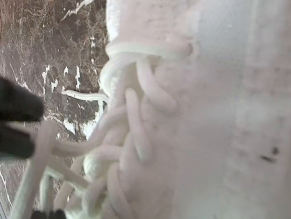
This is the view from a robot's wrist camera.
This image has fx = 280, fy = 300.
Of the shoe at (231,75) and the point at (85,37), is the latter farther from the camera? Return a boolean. True
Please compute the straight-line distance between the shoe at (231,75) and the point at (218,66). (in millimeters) 4
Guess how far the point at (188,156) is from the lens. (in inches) 4.4
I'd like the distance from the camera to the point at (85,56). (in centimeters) 22.8
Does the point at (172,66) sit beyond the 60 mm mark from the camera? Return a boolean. True
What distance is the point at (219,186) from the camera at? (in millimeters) 109
